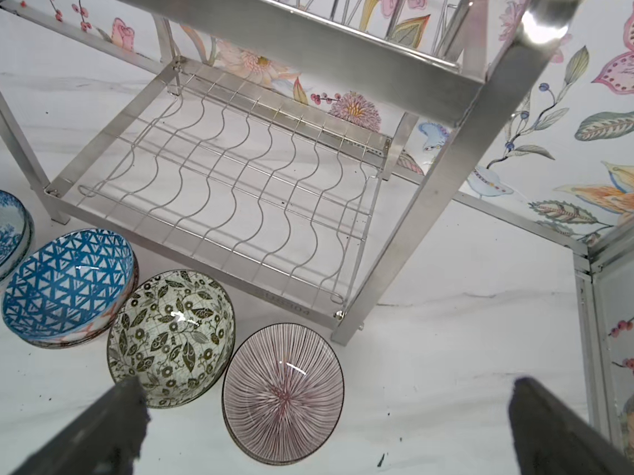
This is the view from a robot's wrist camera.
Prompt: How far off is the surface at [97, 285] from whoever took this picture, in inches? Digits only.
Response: 16.9

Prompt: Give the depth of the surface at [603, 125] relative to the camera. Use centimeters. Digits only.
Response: 48.7

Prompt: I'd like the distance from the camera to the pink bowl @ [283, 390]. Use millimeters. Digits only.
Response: 411

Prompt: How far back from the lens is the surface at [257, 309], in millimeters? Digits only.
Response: 472

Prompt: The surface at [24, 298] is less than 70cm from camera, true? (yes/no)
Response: yes

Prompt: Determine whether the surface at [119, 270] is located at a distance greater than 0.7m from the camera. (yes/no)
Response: no

